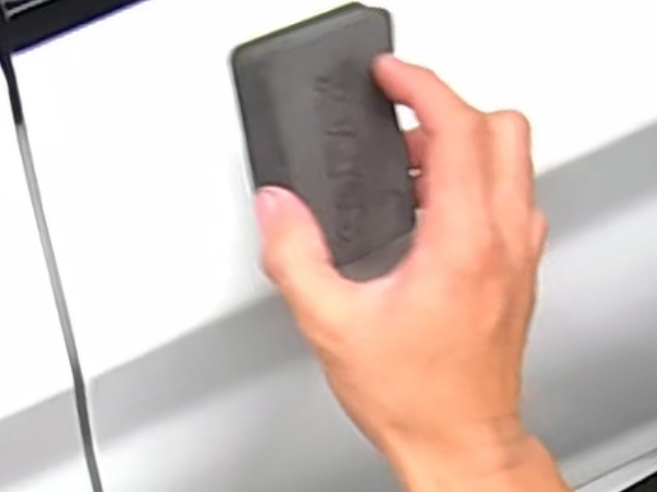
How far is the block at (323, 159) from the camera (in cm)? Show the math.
Endpoints: (323, 14), (361, 282)
Physical size ~ 9.6 cm
Size in the image = sqrt((361 - 323)**2 + (282 - 14)**2) = 271 px
Focal length ~ 960 px
Distance from the camera = focal length * physical size / size in the image = 960 * 9.6 / 271 = 34.0 cm
